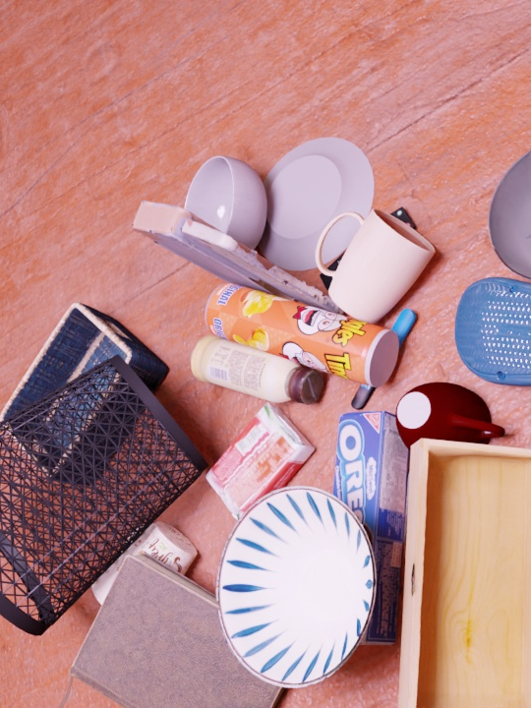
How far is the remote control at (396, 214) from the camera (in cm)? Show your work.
Edges: (319, 277), (411, 215)
Real size across the view ≈ 12.5 cm
Apparent size = √((411 − 319)² + (277 − 215)²) = 111 px
Focal length ≈ 900 px
Distance from the camera = focal length × real size / apparent size = 900 × 12.5 / 111 = 101.4 cm
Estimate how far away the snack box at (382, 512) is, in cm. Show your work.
Edges: (376, 410), (366, 643)
Real size across the view ≈ 23.3 cm
Apparent size = √((376 − 366)² + (643 − 410)²) = 233 px
Distance from the camera = focal length × real size / apparent size = 900 × 23.3 / 233 = 90.0 cm
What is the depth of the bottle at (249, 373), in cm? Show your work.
Edges: (192, 353), (324, 394)
Real size across the view ≈ 15.6 cm
Apparent size = √((324 − 192)² + (394 − 353)²) = 138 px
Distance from the camera = focal length × real size / apparent size = 900 × 15.6 / 138 = 101.7 cm
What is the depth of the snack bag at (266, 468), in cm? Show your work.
Edges: (293, 424), (224, 505)
Real size across the view ≈ 11.7 cm
Apparent size = √((293 − 224)² + (505 − 424)²) = 106 px
Distance from the camera = focal length × real size / apparent size = 900 × 11.7 / 106 = 99.3 cm
